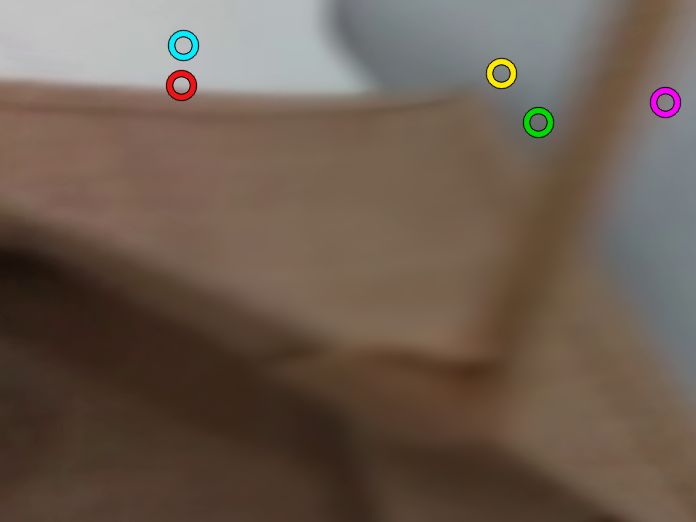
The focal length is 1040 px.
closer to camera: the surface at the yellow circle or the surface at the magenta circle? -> The surface at the magenta circle.
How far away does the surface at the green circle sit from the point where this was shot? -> 42.1 cm.
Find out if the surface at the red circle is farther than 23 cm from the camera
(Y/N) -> Y.
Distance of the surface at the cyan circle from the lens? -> 44.5 cm.
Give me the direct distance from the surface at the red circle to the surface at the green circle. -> 14.4 cm.
